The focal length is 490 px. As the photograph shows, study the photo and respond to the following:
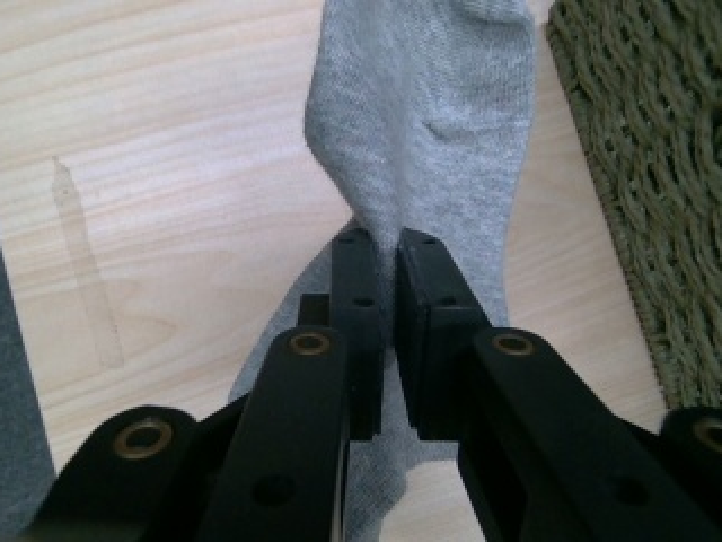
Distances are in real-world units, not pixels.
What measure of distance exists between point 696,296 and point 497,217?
0.072 m

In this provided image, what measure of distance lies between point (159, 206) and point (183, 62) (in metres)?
0.063

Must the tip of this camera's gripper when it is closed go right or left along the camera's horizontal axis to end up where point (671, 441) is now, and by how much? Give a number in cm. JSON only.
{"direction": "right", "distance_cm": 3.1}

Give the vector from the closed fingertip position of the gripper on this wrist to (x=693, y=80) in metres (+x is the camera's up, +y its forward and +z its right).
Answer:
(0.059, 0.036, 0.092)

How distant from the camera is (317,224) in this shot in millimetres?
201

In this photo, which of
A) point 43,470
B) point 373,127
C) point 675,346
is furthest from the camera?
point 43,470

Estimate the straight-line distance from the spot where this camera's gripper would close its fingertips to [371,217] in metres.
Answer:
0.018

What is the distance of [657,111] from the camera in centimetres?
16.4

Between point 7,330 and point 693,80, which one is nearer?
point 693,80

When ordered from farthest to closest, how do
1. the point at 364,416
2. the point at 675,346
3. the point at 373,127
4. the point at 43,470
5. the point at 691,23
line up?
the point at 43,470 → the point at 675,346 → the point at 691,23 → the point at 373,127 → the point at 364,416

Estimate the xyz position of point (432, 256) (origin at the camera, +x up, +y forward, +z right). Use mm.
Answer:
(3, 105, 15)

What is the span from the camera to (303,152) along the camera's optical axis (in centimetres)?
20.3

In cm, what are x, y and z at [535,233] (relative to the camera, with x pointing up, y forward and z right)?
(1.6, 20.5, 7.3)

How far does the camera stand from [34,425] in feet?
2.579

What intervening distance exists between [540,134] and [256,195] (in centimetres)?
12.3

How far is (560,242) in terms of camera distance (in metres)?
0.206

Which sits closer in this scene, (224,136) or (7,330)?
(224,136)

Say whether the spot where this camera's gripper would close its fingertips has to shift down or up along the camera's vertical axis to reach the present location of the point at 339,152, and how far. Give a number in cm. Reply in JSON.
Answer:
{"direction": "up", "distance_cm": 3.0}

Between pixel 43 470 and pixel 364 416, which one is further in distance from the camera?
pixel 43 470

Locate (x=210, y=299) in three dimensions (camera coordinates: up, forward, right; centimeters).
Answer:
(-1.1, 19.6, -6.1)

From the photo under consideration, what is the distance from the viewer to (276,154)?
20.3cm

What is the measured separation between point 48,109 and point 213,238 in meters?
0.088

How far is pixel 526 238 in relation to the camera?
0.205 m

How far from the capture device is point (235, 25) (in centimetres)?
20.7

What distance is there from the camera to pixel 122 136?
0.655 ft

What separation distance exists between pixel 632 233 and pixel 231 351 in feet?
0.541

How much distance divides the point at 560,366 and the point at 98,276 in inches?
7.19
